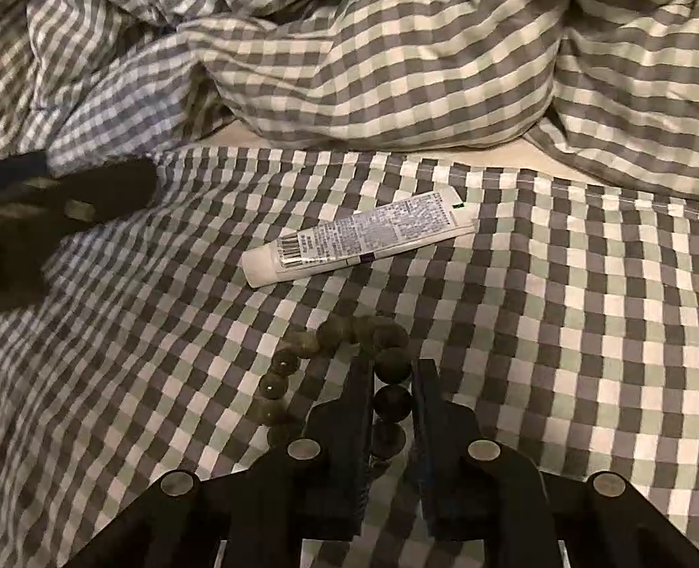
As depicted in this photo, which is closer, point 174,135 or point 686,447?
point 686,447

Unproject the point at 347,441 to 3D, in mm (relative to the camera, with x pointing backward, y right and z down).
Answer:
(-81, -1, 32)

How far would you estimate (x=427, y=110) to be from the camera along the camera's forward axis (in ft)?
0.676

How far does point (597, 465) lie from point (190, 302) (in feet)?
0.682

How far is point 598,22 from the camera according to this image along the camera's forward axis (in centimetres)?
15.3

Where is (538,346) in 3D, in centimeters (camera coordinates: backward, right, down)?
(-15.3, 7.6, 2.6)

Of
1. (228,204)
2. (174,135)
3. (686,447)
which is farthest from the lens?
(174,135)

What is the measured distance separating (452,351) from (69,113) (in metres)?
0.410

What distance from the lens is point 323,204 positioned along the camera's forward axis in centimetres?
22.8

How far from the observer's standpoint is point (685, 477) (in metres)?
0.103

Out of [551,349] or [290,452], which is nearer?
[290,452]

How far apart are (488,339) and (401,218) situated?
0.077m

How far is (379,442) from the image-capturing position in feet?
0.414

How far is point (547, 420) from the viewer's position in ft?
0.446

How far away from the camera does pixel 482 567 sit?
11.2 cm

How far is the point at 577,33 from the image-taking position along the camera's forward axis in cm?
16.3

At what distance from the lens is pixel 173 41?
0.853ft

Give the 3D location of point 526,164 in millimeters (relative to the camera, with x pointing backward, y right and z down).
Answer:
(-215, 100, -68)

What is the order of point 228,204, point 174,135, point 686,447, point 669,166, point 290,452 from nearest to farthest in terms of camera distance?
1. point 290,452
2. point 686,447
3. point 669,166
4. point 228,204
5. point 174,135

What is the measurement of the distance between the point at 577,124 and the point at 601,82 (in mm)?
31

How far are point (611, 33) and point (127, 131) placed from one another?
0.367 meters

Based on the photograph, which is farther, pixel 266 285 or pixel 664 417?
pixel 266 285

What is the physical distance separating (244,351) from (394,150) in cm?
14.0
